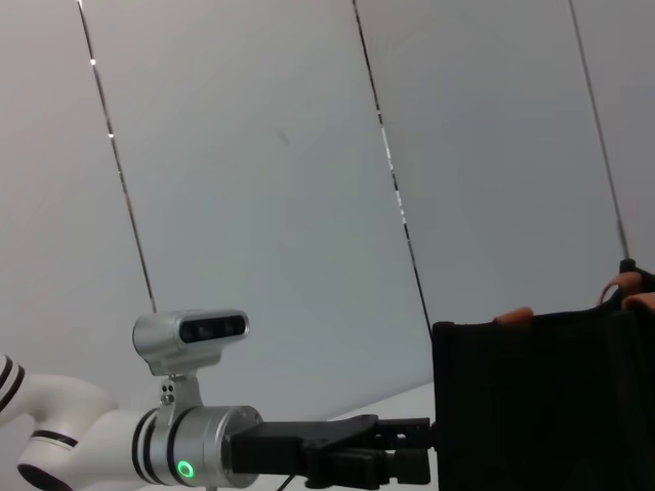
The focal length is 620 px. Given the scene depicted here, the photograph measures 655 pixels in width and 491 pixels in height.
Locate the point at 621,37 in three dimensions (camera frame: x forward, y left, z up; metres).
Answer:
(0.594, -0.280, 0.198)

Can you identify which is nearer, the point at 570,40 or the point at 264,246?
the point at 570,40

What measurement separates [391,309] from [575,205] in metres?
0.38

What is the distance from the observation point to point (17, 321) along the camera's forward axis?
81.0 cm

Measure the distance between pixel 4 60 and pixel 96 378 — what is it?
1.426 feet

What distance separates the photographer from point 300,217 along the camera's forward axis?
94.4 centimetres

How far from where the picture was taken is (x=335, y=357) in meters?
0.95

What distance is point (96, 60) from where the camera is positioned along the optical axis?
2.842ft

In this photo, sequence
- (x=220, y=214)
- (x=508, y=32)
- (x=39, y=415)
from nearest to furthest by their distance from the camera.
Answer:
(x=39, y=415)
(x=508, y=32)
(x=220, y=214)

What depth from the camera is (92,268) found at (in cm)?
84.4

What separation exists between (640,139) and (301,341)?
540 millimetres

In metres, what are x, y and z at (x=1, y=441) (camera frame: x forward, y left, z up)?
(0.801, 0.415, -0.250)

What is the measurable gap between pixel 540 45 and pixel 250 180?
17.37 inches

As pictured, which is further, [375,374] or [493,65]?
[375,374]

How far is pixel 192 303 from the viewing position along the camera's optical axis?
2.911 feet

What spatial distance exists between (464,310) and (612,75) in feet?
1.27

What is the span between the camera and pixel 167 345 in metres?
0.49

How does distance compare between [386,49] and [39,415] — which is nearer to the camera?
[39,415]

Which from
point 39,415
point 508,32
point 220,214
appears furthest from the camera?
point 220,214

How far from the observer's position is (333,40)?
3.216 ft

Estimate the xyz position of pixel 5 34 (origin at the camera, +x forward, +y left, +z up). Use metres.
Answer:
(0.825, 0.422, 0.277)

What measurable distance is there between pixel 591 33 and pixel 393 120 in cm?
37.5

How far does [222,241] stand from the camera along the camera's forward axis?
2.971 feet
